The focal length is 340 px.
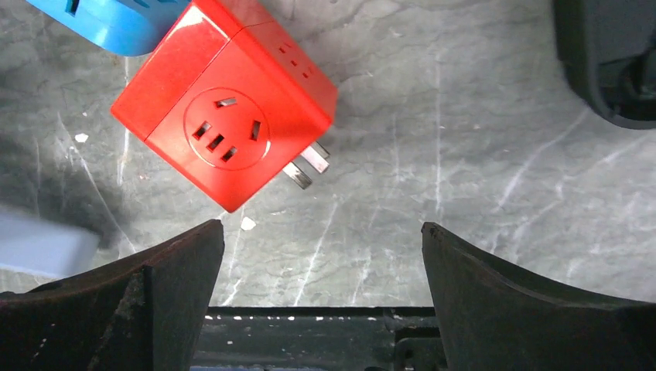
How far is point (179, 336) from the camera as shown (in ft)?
0.35

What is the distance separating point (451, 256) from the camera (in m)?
0.11

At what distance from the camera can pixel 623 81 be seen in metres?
0.15

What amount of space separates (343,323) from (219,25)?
213 millimetres

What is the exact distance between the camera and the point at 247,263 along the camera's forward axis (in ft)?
0.74

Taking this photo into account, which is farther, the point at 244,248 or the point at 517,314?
the point at 244,248

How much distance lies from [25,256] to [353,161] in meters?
0.18

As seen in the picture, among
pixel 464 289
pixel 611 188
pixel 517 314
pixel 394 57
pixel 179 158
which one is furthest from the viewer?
pixel 611 188

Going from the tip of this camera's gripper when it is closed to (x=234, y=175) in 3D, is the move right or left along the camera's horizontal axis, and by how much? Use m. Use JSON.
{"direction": "left", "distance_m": 0.032}

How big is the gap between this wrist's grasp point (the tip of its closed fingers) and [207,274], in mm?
50

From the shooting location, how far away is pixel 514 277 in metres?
0.08

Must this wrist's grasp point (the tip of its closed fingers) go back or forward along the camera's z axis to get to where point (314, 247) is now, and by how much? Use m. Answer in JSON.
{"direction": "forward", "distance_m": 0.068}

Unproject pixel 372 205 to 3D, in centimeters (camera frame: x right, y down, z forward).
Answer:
(2.3, 1.3, 20.0)

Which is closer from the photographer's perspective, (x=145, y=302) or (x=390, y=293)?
(x=145, y=302)

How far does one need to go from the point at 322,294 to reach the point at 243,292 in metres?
0.06

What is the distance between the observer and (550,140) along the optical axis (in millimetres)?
176

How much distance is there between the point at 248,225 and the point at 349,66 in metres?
0.12

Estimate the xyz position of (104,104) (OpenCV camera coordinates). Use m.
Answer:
(-0.126, -0.043, 0.181)

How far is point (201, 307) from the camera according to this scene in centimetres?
12.4

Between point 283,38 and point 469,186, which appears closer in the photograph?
point 283,38

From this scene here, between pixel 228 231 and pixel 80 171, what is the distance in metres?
0.10

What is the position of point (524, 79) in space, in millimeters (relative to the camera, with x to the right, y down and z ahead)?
(93, -51, 163)

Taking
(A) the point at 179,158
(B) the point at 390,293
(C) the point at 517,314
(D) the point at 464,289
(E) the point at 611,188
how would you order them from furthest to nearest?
(B) the point at 390,293
(E) the point at 611,188
(A) the point at 179,158
(D) the point at 464,289
(C) the point at 517,314

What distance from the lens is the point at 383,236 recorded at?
21.0 centimetres

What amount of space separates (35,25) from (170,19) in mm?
104

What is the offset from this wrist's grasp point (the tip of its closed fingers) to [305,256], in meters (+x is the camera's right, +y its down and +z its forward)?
(-0.013, 0.030, 0.072)

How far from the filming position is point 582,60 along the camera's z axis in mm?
135
